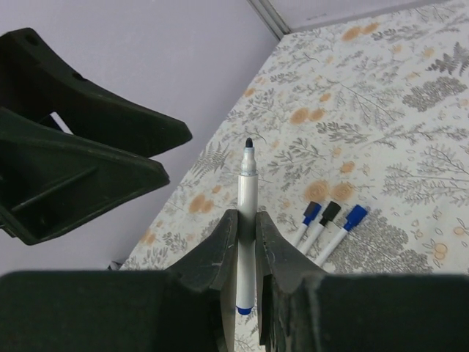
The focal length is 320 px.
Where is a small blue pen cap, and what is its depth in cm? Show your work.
Location: (357, 214)
Edges: (344, 229), (362, 207)
Size in the image = √((362 − 344)² + (229 − 207)²) = 28 px
Real size ≈ 3.3 cm
Depth = focal length × real size ÷ size in the image = 320 × 3.3 ÷ 28 = 37.7 cm
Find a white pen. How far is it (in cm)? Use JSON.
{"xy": [247, 177], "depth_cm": 13.9}
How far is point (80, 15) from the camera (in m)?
0.605
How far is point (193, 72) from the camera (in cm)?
75.3
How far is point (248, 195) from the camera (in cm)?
13.9
